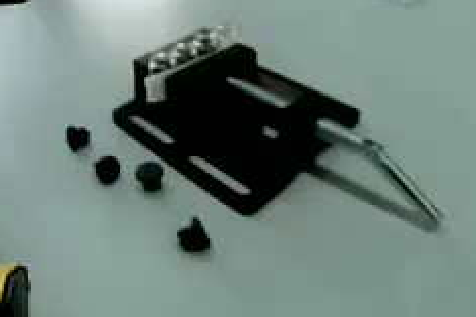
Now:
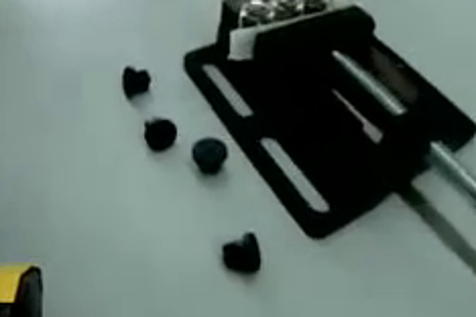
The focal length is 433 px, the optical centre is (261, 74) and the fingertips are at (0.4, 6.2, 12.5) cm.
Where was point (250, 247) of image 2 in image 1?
[198, 229]
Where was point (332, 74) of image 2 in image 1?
[231, 95]
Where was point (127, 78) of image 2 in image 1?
[70, 135]
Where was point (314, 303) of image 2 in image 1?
[259, 260]
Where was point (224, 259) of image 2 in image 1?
[180, 243]
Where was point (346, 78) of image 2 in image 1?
[242, 95]
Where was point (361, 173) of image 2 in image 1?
[270, 163]
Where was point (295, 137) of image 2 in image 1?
[213, 149]
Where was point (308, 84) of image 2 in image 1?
[214, 108]
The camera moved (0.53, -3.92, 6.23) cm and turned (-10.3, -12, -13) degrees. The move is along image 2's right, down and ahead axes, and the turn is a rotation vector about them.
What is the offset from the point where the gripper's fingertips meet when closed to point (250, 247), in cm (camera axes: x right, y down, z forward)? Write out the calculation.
Same point in image 1: (198, 229)
Lens distortion: significant, but it mostly cancels in the depth
With the camera's turn undone = (198, 229) rotated by (10.3, 12, 13) degrees = (267, 138)
Disparity in y = 138 - 247 = -109 px
Pixels from centre = 138 - 74 = 64 px
Depth = (focal length * move down - pixels from centre * move ahead) / disparity = (433 * (-3.92) - 64 * 6.23) / (-109) = (-1697.36 - 398.72) / (-109) = -2096.08 / (-109) = 19.2 cm
Right of the camera ≈ -0.5 cm
Down from the camera ≈ 8.2 cm
From the fingertips = (right, down, depth) - fingertips = (-0.5, 8.2, 19.2) - (0.4, 6.2, 12.5) = (-0.9, 2.0, 6.7) cm
Between the fingers? no
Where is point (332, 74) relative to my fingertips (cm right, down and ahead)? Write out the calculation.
Same point in image 1: (231, 95)
Lens distortion: small
With the camera's turn undone = (231, 95) rotated by (10.3, 12, 13) degrees = (327, 20)
Disparity in y = 20 - 74 = -54 px
Pixels from centre = 20 - 74 = -54 px
Depth = (focal length * move down - pixels from centre * move ahead) / disparity = (433 * (-3.92) - (-54) * 6.23) / (-54) = (-1697.36 - (-336.42)) / (-54) = -1360.94 / (-54) = 25.2 cm
Right of the camera = (x - centre x) * depth / focal length = (332 - 261) * 25.2 / 433 = 4.1 cm
Down from the camera = (y - centre y) * depth / focal length = (74 - 74) * 25.2 / 433 = 0.0 cm
From the fingertips = (right, down, depth) - fingertips = (4.1, 0.0, 25.2) - (0.4, 6.2, 12.5) = (3.7, -6.2, 12.7) cm
Between the fingers? no
